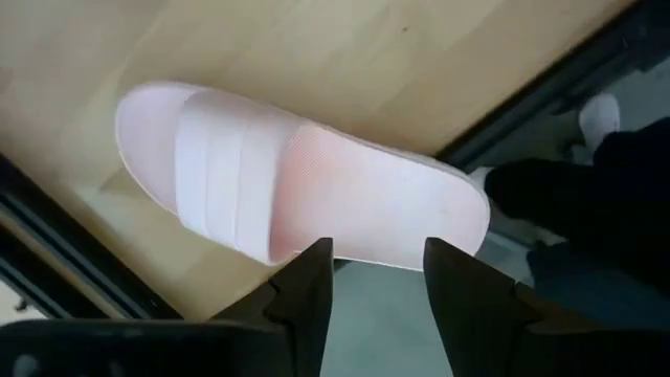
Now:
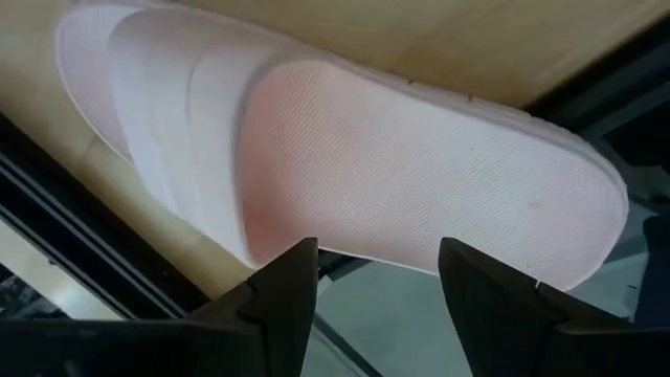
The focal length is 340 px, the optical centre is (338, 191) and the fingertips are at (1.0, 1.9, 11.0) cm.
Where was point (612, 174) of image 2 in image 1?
[480, 190]
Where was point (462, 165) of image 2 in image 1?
[402, 189]
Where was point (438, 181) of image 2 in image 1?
[389, 200]
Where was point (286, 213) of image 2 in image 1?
[291, 229]
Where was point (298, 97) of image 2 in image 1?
[303, 150]
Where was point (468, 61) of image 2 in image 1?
[399, 128]
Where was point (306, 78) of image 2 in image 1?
[309, 138]
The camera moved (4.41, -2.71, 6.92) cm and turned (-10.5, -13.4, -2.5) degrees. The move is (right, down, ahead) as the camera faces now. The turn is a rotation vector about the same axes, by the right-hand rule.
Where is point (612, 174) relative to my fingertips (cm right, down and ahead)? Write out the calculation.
Match in image 1: (480, 190)
Lens distortion: small
Corrected for the turn = (480, 190) rotated by (10.5, 13.4, 2.5) degrees = (591, 131)
Parallax in y = 131 - 174 = -43 px
Pixels from centre = 131 - 191 = -60 px
Depth = (focal length · move down - pixels from centre · move ahead) / parallax = (340 · (-2.71) - (-60) · 6.92) / (-43) = (-921.4 - (-415.2)) / (-43) = -506.2 / (-43) = 11.8 cm
Right of the camera ≈ 9.7 cm
Down from the camera ≈ -0.6 cm
Offset = (right, down, depth) - fingertips = (9.7, -0.6, 11.8) - (1.0, 1.9, 11.0) = (8.7, -2.5, 0.8) cm
If I closed now, would that point be between the fingertips? no
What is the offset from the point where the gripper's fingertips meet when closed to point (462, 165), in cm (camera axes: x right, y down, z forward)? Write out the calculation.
Match in image 1: (402, 189)
Lens distortion: small
Corrected for the turn = (402, 189) rotated by (10.5, 13.4, 2.5) degrees = (494, 128)
Parallax in y = 128 - 165 = -37 px
Pixels from centre = 128 - 191 = -63 px
Depth = (focal length · move down - pixels from centre · move ahead) / parallax = (340 · (-2.71) - (-63) · 6.92) / (-37) = (-921.4 - (-435.96)) / (-37) = -485.44 / (-37) = 13.1 cm
Right of the camera = (x - centre x) · depth / focal length = (462 - 338) · 13.1 / 340 = 4.8 cm
Down from the camera = (y - centre y) · depth / focal length = (165 - 191) · 13.1 / 340 = -1.0 cm
Offset = (right, down, depth) - fingertips = (4.8, -1.0, 13.1) - (1.0, 1.9, 11.0) = (3.8, -2.9, 2.1) cm
If I closed now, would that point be between the fingertips? no
